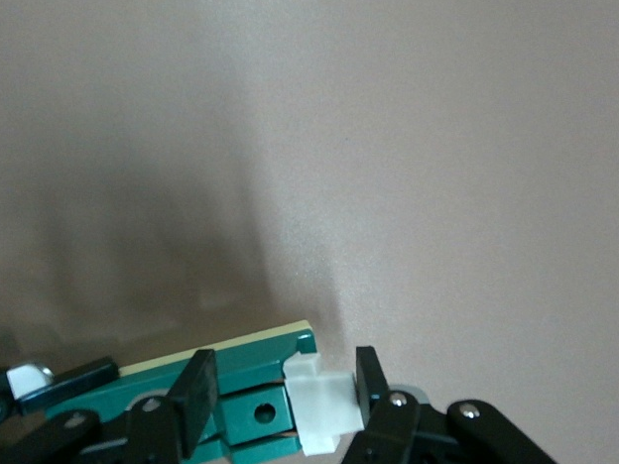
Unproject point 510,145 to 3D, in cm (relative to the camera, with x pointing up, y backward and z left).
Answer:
(5.2, -22.8, -12.0)

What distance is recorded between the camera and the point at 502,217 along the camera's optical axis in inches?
8.91

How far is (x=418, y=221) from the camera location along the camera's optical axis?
0.718 ft

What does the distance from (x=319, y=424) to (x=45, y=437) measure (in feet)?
0.311

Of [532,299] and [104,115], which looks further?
[532,299]

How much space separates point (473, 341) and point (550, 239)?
0.078 meters

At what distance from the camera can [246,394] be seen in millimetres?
159

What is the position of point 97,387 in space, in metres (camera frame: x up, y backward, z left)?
(-0.070, -0.173, 0.096)

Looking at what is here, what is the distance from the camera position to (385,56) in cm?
21.7

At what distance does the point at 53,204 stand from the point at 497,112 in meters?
0.250

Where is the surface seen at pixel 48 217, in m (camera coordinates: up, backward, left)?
(0.007, -0.191, 0.131)

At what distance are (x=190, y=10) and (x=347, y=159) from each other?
11.5 cm

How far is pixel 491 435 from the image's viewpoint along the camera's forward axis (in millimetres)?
95

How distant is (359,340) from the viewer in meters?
0.213

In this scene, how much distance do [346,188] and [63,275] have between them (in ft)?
0.501

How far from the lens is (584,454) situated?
232 millimetres

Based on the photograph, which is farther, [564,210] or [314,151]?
[564,210]

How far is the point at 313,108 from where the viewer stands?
21.1 cm

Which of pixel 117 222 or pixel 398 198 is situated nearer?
pixel 117 222

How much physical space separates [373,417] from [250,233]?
124 millimetres

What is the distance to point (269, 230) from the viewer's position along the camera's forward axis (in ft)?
0.679
